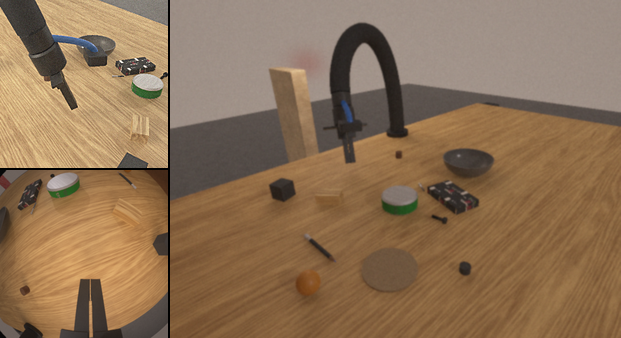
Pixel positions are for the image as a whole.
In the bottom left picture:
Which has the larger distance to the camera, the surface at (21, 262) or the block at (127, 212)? Farther: the surface at (21, 262)
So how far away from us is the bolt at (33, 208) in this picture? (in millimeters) The bolt at (33, 208) sits about 147 mm away.
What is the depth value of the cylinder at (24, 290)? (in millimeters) 130 mm, roughly.
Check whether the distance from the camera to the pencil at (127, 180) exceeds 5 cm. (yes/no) yes
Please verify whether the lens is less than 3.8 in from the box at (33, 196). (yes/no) no
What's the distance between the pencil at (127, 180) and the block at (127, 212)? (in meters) Straight line: 0.177 m.
